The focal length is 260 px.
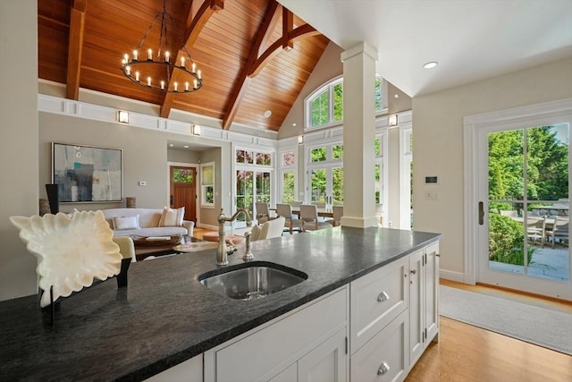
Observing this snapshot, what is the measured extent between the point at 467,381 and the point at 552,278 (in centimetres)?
200

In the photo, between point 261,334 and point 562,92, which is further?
point 562,92

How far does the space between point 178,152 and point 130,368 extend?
8.31 metres

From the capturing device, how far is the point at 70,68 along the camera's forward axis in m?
4.73

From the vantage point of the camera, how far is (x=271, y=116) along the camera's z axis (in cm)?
825

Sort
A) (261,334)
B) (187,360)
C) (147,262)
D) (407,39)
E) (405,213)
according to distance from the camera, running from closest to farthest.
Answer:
(187,360)
(261,334)
(147,262)
(407,39)
(405,213)

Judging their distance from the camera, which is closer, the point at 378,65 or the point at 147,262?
the point at 147,262

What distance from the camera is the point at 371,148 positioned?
7.82 feet

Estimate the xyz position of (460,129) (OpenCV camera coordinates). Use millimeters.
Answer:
(2210, -780, 3238)

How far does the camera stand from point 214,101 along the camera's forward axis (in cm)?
689

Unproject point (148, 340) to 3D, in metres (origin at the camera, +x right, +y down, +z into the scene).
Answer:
(-0.33, 0.36, 0.62)

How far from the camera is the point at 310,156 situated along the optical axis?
7.85 meters

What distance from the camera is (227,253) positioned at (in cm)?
141

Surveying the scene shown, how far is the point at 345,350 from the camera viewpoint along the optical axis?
1.08 m

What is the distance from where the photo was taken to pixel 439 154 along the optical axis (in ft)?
11.2

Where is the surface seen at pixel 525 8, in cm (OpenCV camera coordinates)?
(169, -129, 181)

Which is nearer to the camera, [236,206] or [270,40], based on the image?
[270,40]

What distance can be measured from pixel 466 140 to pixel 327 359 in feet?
10.7

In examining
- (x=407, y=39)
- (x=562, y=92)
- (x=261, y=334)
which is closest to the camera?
(x=261, y=334)

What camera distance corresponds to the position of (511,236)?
2975 mm

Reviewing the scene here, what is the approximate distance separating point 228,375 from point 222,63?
262 inches

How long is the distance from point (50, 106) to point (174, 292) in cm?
615

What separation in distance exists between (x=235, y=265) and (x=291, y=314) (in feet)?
1.54
